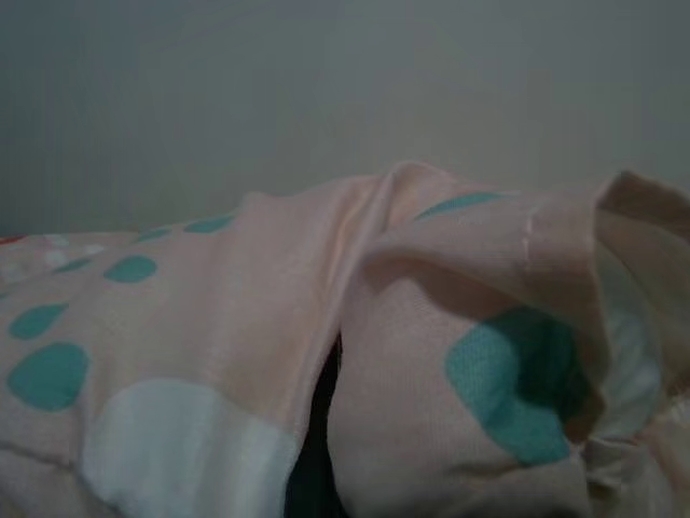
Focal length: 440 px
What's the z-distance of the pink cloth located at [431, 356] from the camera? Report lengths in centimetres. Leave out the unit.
6.5
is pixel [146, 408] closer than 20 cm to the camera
yes
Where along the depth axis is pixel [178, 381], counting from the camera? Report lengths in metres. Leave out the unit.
0.077
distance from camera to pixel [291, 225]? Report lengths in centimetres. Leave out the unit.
10.4
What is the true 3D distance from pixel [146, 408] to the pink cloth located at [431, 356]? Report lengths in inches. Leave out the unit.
1.9
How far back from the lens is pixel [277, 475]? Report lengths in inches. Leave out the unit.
2.7
